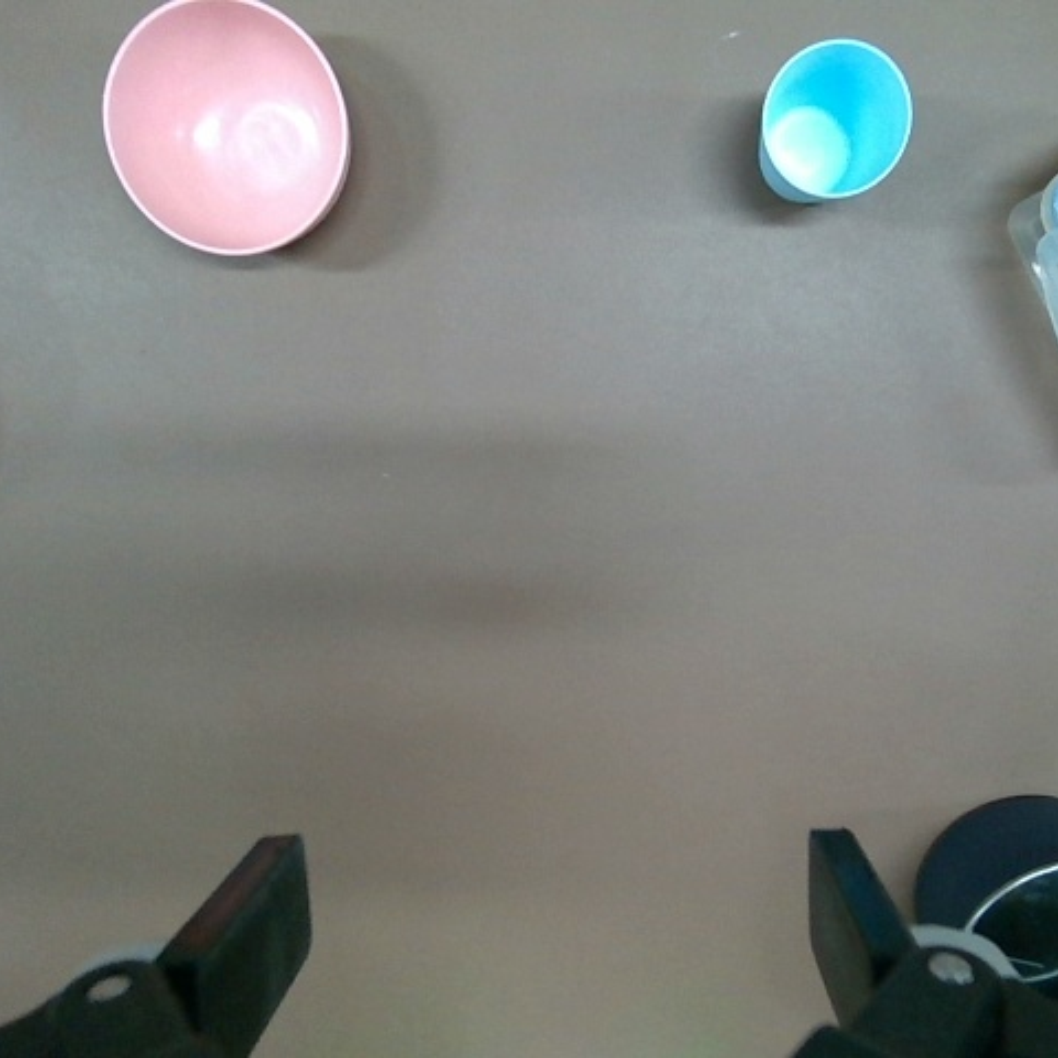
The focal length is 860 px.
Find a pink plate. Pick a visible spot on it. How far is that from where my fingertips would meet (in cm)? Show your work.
Where the fingertips would meet: at (562, 843), depth: about 16.4 cm
Pink plate: at (223, 100), depth: about 50.5 cm
Ahead = object depth - fingertip depth = 50.5 - 16.4 = 34.1 cm
Right of the fingertips: about -22.5 cm
Down from the fingertips: about -31.8 cm
Straight-line distance = sqrt(ahead^2 + right^2 + down^2) = sqrt(34.1^2 + (-22.5)^2 + (-31.8)^2) = 51.8 cm
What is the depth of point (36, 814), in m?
0.617
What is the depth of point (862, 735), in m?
0.596
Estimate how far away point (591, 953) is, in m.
0.634
